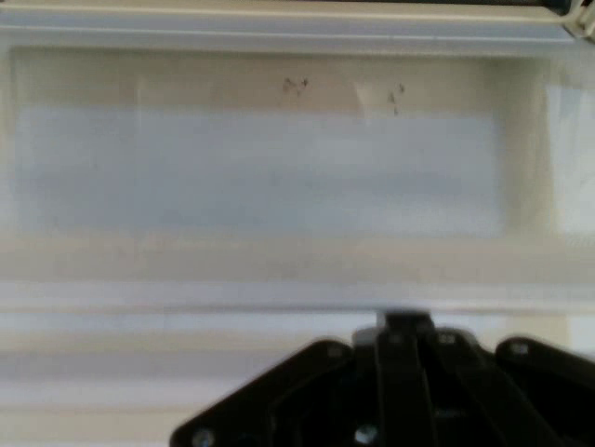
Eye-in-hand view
the spot at (x=7, y=79) range from camera - 0.397 m.
the spot at (x=384, y=169) camera range - 0.379 m.
camera range to the spot at (x=462, y=358) - 0.126 m.
depth of the spot at (x=325, y=358) - 0.127 m.
